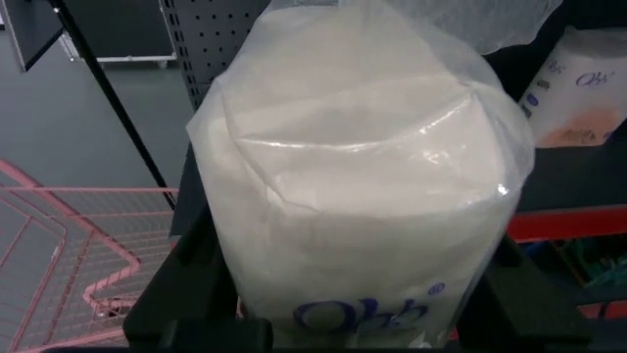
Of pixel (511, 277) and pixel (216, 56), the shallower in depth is pixel (511, 277).
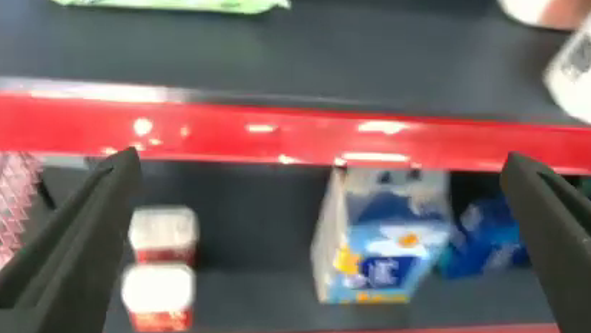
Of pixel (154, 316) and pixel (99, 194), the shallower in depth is pixel (99, 194).
